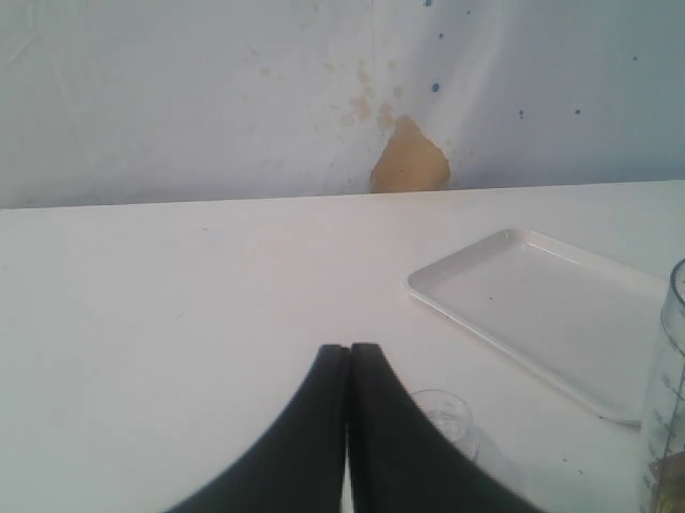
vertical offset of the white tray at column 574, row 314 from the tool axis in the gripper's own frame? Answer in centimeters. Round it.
Move the gripper 15 cm down.

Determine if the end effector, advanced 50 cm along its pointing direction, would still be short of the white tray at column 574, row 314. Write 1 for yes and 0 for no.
0

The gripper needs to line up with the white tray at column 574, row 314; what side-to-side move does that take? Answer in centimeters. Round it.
Looks like 20 cm to the right.

